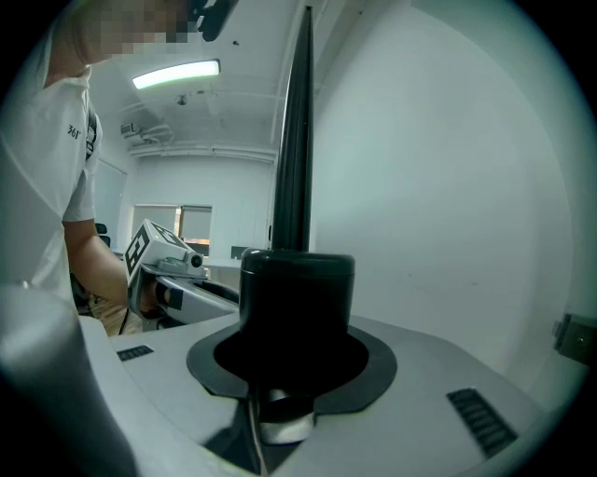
further back: pixel column 344, row 129 or pixel column 209, row 220: pixel column 209, row 220
further back: pixel column 381, row 118 or pixel column 235, row 173: pixel column 235, row 173
further back: pixel column 236, row 206 or pixel column 395, row 218: pixel column 236, row 206
